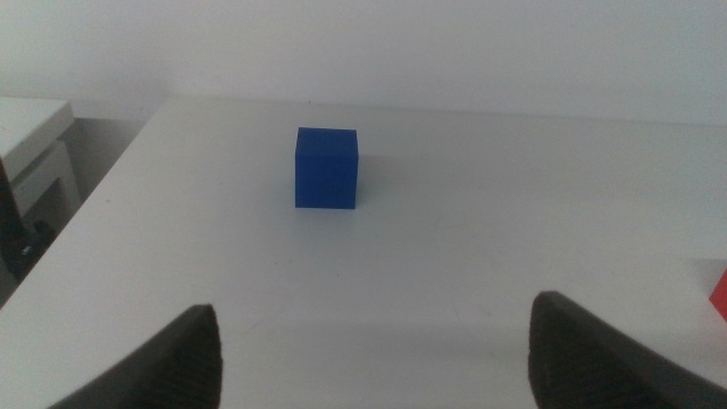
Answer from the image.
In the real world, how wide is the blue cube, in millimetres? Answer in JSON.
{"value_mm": 51}
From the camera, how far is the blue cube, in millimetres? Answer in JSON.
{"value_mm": 414}
